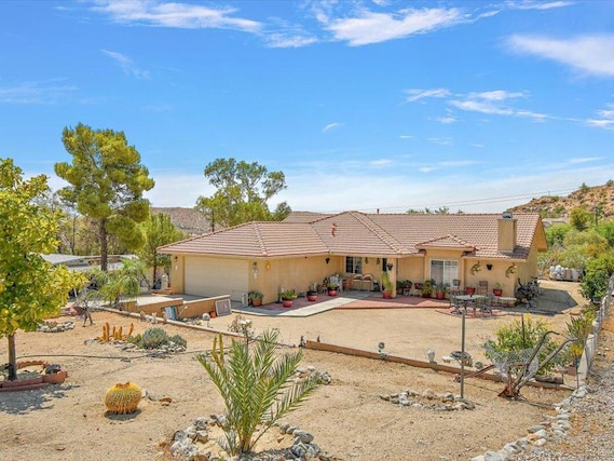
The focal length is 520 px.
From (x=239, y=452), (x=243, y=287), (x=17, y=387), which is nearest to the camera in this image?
(x=239, y=452)

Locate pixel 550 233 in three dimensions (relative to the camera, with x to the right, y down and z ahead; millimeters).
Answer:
(25286, 341, 54390)

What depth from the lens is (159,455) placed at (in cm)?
855

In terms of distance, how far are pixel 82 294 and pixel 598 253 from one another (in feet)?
120

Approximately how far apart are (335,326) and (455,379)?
854 centimetres

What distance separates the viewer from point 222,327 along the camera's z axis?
68.1 ft

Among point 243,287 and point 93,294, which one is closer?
point 93,294

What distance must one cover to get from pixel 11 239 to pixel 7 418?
4138 millimetres

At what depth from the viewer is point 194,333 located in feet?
62.5

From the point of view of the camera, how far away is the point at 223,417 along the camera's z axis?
32.3ft

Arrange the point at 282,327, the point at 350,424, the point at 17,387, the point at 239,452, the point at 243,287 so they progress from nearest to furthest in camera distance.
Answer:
the point at 239,452
the point at 350,424
the point at 17,387
the point at 282,327
the point at 243,287

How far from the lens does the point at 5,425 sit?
985 cm

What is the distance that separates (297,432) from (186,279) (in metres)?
21.1

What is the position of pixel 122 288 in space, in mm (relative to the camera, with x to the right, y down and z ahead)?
(-8265, 2611, 23089)

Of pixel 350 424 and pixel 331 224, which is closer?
pixel 350 424

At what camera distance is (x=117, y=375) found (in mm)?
13388

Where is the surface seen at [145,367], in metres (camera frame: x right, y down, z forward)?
(-4.44, 3.76, 14.15)

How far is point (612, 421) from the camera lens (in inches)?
410

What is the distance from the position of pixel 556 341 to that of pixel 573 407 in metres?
5.47

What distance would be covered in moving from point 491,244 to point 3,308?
24.4 m

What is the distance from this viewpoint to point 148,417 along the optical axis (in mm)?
10399

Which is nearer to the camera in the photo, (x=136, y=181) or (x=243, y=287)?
(x=243, y=287)

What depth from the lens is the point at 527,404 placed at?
11662 millimetres
